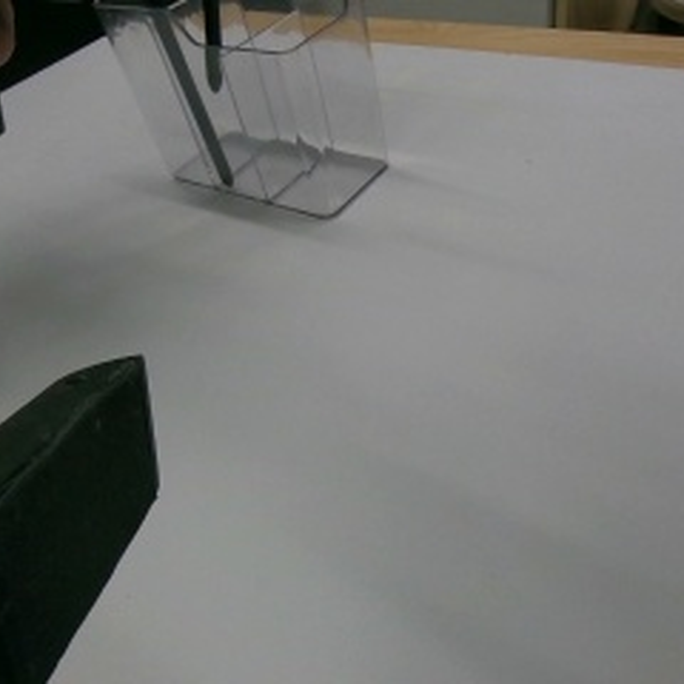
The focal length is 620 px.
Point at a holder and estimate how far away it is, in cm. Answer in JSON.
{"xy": [263, 109], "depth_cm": 28.4}
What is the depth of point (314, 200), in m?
0.31
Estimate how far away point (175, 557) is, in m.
0.20
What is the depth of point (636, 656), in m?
0.16
